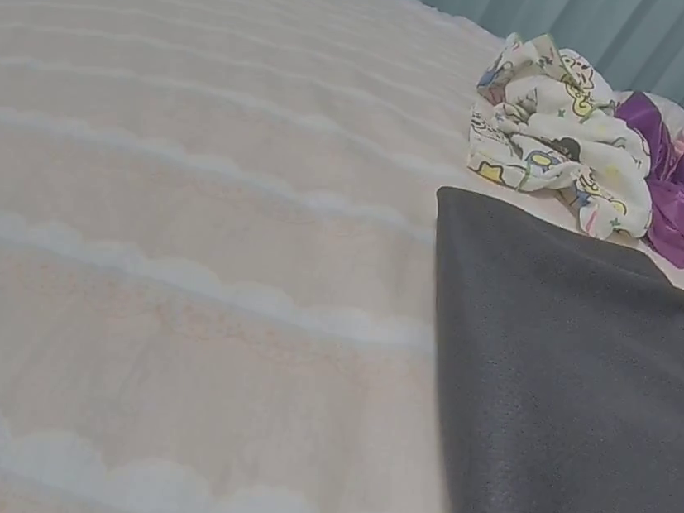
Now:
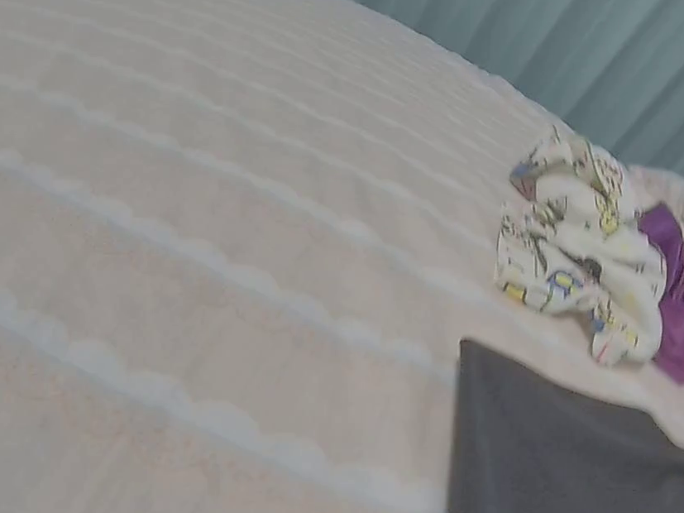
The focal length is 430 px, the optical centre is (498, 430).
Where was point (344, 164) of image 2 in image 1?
[303, 77]
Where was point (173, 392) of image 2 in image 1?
[130, 252]
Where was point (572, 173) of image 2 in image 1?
[540, 71]
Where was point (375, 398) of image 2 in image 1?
[346, 250]
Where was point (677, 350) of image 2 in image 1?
[671, 227]
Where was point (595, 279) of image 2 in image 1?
[574, 156]
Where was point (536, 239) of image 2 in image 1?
[509, 134]
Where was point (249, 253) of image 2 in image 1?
[209, 144]
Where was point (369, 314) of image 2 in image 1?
[336, 185]
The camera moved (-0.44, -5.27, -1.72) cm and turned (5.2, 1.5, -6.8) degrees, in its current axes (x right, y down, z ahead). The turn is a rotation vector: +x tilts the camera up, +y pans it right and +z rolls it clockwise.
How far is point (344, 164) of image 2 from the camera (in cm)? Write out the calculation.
In image 1: (303, 77)
Lens distortion: too large to triangulate
Estimated depth ≈ 28.0 cm
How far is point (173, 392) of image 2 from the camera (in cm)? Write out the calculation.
In image 1: (130, 252)
Lens distortion: too large to triangulate
Estimated depth ≈ 13.4 cm
